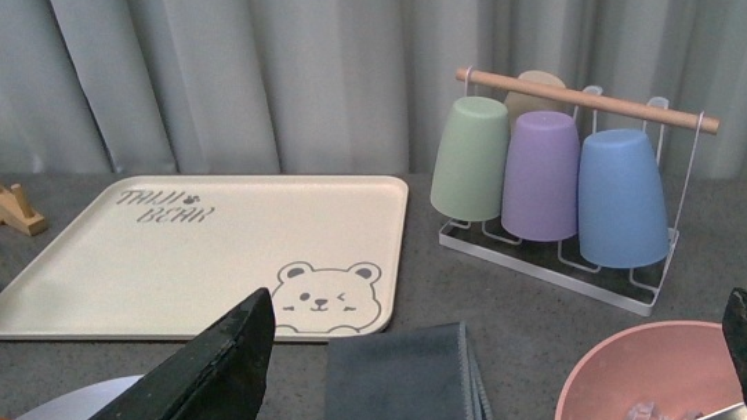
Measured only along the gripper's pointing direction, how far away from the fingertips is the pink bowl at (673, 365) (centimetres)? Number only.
19
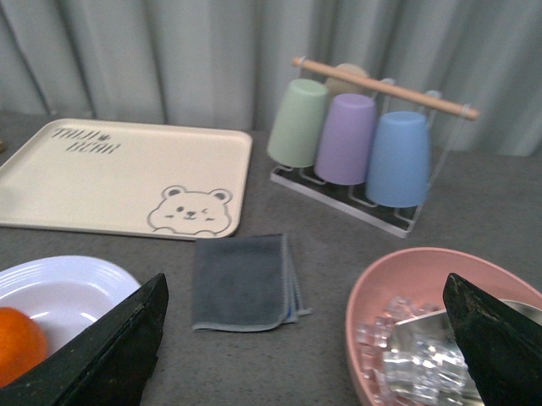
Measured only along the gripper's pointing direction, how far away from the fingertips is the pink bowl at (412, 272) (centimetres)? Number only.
19
